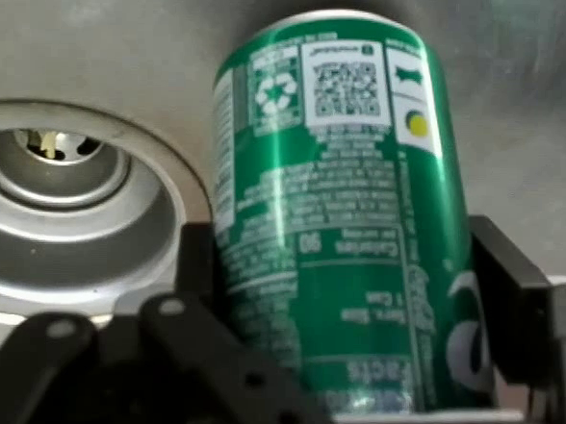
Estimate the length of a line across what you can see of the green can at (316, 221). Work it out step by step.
True span ≈ 5.2 cm
Opposite edges: (217, 237), (463, 198)
Span in pixels = √((463 - 217)² + (237 - 198)²) = 249 px
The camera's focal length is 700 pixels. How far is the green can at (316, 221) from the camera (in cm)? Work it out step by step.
Depth = focal length · true span / span in pixels = 700 · 5.2 / 249 = 14.6 cm
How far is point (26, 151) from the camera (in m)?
0.28
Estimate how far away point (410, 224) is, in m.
0.14
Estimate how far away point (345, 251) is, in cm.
13.2
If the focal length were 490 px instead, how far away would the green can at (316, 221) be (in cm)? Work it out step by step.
Depth = focal length · true span / span in pixels = 490 · 5.2 / 249 = 10.2 cm
